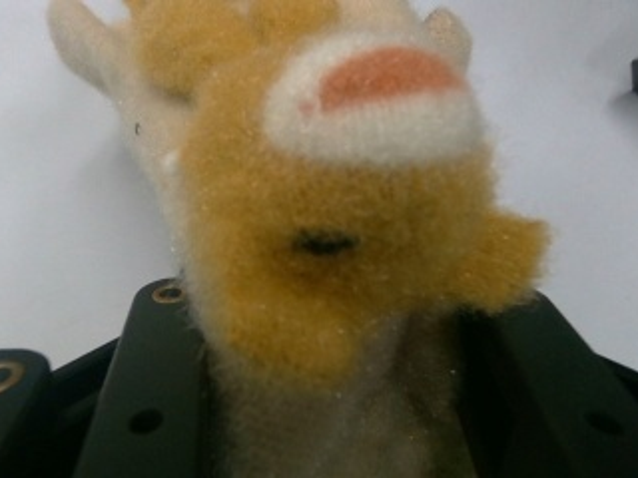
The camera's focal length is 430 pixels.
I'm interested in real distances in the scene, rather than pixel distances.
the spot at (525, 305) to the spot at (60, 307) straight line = 5in
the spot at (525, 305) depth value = 3in
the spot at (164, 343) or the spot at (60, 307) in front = the spot at (164, 343)
